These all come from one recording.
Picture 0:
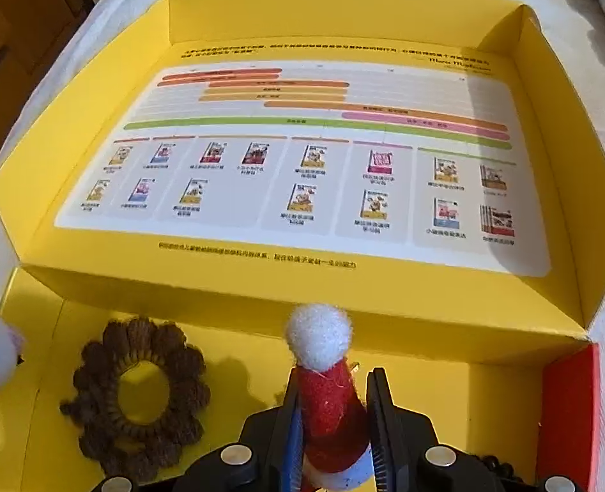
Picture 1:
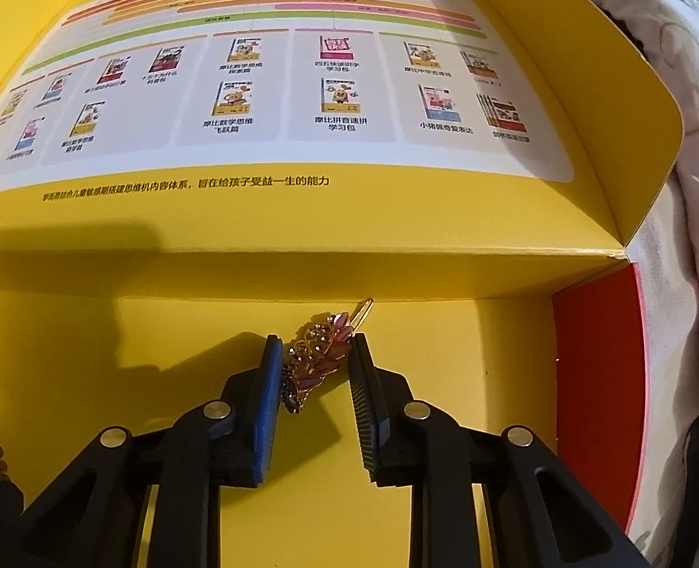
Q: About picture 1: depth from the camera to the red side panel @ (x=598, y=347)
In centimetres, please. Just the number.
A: 11.5
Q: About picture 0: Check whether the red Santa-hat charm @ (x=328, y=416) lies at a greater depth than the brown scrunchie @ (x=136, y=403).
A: Nope.
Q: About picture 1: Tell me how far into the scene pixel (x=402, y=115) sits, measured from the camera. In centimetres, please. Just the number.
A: 10.4
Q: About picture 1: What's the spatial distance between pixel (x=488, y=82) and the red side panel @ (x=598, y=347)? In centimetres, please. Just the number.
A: 11.7
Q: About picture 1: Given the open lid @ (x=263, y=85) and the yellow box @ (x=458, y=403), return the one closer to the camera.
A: open lid
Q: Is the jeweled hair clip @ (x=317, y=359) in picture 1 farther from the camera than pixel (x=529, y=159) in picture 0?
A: Nope.
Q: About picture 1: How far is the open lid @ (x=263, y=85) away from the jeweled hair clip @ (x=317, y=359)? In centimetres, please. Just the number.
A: 10.0
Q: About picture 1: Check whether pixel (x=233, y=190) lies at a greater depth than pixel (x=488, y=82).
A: Nope.
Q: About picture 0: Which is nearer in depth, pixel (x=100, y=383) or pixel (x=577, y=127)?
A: pixel (x=577, y=127)
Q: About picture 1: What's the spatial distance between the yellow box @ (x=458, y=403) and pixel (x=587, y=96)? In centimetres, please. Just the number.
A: 13.7
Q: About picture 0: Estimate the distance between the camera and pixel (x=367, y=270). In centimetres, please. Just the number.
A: 17.2
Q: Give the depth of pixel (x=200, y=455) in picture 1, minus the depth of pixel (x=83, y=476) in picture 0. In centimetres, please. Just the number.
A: -12.6
